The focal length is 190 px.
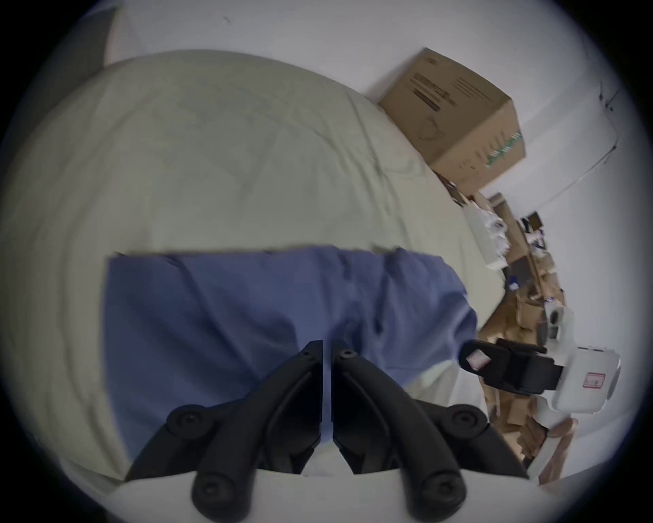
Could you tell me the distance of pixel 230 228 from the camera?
16.5 cm

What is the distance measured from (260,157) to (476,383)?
19.72 inches

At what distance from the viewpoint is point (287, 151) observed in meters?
0.250

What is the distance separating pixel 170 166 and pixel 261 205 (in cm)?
12.1

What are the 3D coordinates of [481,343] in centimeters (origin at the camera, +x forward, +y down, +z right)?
(15.0, 8.5, 16.4)

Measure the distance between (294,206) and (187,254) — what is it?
0.411 feet

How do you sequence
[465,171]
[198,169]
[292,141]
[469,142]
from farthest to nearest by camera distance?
1. [465,171]
2. [469,142]
3. [292,141]
4. [198,169]

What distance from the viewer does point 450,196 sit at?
0.651 metres

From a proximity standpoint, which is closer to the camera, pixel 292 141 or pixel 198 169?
pixel 198 169

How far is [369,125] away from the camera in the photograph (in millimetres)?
493

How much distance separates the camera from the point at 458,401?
0.208m

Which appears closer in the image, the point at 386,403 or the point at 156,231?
the point at 386,403

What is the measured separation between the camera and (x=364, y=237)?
0.818 feet

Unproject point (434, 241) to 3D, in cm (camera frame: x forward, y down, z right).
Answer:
(36.5, -4.4, 22.5)

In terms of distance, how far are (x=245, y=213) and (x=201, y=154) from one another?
106 mm

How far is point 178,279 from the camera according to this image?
0.118 meters

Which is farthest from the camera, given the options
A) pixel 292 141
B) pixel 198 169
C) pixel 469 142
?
pixel 469 142

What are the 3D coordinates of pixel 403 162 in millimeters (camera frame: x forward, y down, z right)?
(481, -288, 220)

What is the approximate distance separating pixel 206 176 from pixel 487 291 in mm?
759

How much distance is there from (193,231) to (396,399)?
0.185m

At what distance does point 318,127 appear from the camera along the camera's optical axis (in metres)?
0.326

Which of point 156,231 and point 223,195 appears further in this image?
point 223,195

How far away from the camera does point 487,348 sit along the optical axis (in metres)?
0.141
